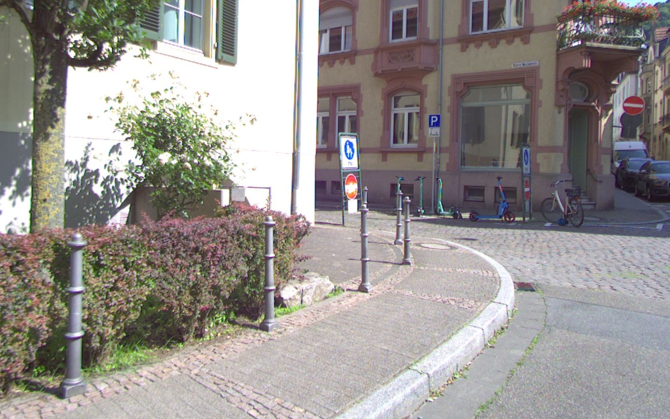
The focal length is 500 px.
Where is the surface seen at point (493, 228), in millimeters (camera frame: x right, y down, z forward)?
(3838, 417, 12538)

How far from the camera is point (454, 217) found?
14823 mm

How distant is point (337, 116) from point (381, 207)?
4664 millimetres

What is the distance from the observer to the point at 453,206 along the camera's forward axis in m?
15.0

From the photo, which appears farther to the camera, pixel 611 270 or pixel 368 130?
pixel 368 130

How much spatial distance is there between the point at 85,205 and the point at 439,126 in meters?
12.5

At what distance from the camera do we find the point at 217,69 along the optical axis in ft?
26.8

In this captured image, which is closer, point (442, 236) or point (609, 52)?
point (442, 236)

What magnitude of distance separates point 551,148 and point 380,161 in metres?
5.85

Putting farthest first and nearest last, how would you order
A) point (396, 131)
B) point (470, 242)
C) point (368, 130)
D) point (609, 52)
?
point (396, 131)
point (368, 130)
point (609, 52)
point (470, 242)

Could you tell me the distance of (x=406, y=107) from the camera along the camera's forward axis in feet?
61.4

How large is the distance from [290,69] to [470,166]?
31.8 feet

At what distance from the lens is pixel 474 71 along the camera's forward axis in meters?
17.1

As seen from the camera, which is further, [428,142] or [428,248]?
[428,142]

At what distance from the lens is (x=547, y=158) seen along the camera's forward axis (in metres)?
16.2

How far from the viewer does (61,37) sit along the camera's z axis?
162 inches

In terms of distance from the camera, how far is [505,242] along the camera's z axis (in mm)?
10374

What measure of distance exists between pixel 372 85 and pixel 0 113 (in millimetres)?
15169

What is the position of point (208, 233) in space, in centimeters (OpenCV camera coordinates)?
(-94, 17, 366)

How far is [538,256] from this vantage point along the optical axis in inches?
344

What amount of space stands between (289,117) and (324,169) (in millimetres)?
10348

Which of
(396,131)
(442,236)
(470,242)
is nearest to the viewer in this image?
(470,242)

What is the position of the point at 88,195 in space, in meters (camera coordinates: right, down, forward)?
(-3.25, -0.17, 6.33)
